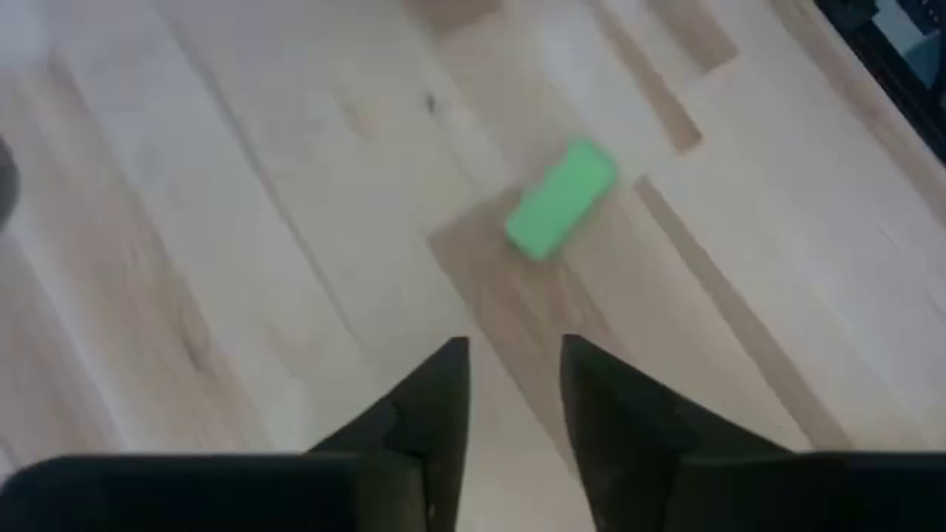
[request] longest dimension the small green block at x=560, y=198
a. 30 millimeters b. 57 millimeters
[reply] b. 57 millimeters
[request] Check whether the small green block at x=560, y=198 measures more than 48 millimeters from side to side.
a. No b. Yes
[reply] a. No
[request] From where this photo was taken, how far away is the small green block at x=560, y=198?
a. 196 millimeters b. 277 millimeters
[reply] a. 196 millimeters
